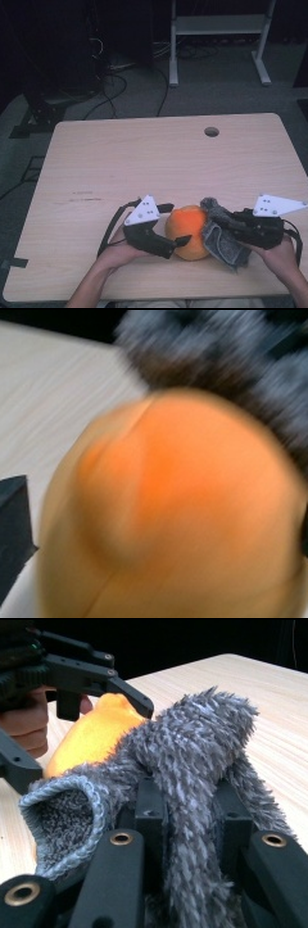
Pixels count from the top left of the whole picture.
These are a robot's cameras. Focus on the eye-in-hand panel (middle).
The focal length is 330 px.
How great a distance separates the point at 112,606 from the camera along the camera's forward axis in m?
0.099

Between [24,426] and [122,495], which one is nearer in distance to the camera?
[122,495]

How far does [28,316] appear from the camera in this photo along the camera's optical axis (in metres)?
0.882

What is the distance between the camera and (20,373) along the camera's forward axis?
0.404 m

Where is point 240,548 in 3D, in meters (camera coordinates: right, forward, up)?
(0.026, 0.101, -0.026)

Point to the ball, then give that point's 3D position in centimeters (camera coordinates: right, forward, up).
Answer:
(172, 522), at (0.5, 9.8, -1.7)

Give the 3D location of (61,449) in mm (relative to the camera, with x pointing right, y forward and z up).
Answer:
(-84, 296, 13)

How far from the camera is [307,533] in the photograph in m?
0.095

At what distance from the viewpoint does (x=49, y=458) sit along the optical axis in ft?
0.937

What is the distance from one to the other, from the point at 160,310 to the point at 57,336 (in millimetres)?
441

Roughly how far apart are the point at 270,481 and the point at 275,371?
0.046 meters

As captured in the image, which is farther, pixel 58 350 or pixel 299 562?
pixel 58 350

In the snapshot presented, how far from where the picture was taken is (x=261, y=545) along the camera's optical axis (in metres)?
0.104

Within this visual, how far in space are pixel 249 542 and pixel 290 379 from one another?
0.215 feet

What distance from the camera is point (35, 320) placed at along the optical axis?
0.861 metres

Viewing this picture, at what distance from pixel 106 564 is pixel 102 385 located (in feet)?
1.079

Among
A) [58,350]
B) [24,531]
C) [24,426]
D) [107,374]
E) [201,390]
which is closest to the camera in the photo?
[24,531]

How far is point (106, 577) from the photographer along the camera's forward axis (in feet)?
0.329
